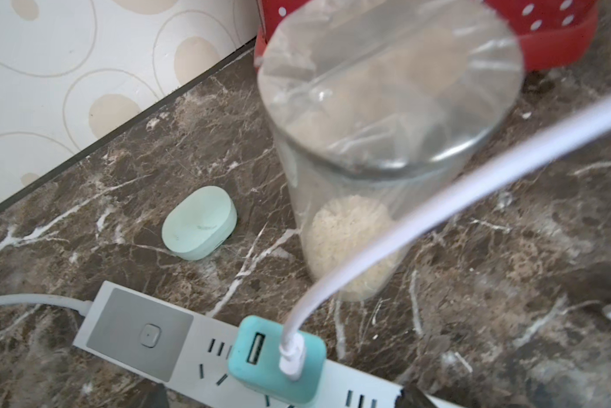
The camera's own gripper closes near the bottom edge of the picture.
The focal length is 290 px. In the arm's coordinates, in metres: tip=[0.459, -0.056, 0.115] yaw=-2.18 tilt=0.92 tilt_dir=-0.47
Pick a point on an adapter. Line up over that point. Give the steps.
Adapter: at (271, 361)
Spot straight below the gripper: (293, 395)
Gap right in the picture ≈ -0.009 m
Gap up in the picture ≈ 0.012 m
Picture right, in the arm's axes = (cos(yaw), sin(yaw)) = (cos(-2.18), sin(-2.18)) = (-0.572, -0.820)
Picture up, in the arm's axes = (-sin(yaw), cos(yaw)) = (0.820, -0.572)
Move = gap right × picture right + gap up × picture up = -0.009 × (-0.572, -0.820) + 0.012 × (0.820, -0.572) = (0.015, 0.001) m
New position = tip + move = (0.459, -0.056) + (0.015, 0.001) = (0.474, -0.055) m
Length of the move = √(0.015² + 0.001²) = 0.015 m
Lined up before moving (within 0.02 m)? 0.015 < 0.02, so yes
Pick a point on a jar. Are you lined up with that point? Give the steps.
Jar: at (363, 154)
Spot straight below the gripper: (293, 395)
Gap right in the picture ≈ 0.028 m
Gap up in the picture ≈ 0.050 m
Picture right, in the arm's axes = (cos(yaw), sin(yaw)) = (cos(-2.18), sin(-2.18)) = (-0.572, -0.820)
Picture up, in the arm's axes = (-sin(yaw), cos(yaw)) = (0.820, -0.572)
Move = gap right × picture right + gap up × picture up = 0.028 × (-0.572, -0.820) + 0.050 × (0.820, -0.572) = (0.025, -0.052) m
New position = tip + move = (0.459, -0.056) + (0.025, -0.052) = (0.484, -0.108) m
Length of the move = √(0.025² + (-0.052)²) = 0.058 m
Lined up (within 0.02 m)? 0.058 ≥ 0.02, so no
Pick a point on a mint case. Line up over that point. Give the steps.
Mint case: at (200, 222)
Spot straight below the gripper: (293, 395)
Gap right in the picture ≈ -0.076 m
Gap up in the picture ≈ 0.107 m
Picture right, in the arm's axes = (cos(yaw), sin(yaw)) = (cos(-2.18), sin(-2.18)) = (-0.572, -0.820)
Picture up, in the arm's axes = (-sin(yaw), cos(yaw)) = (0.820, -0.572)
Move = gap right × picture right + gap up × picture up = -0.076 × (-0.572, -0.820) + 0.107 × (0.820, -0.572) = (0.131, 0.001) m
New position = tip + move = (0.459, -0.056) + (0.131, 0.001) = (0.590, -0.055) m
Length of the move = √(0.131² + 0.001²) = 0.131 m
Lined up before moving (within 0.02 m)? 0.131 ≥ 0.02, so no
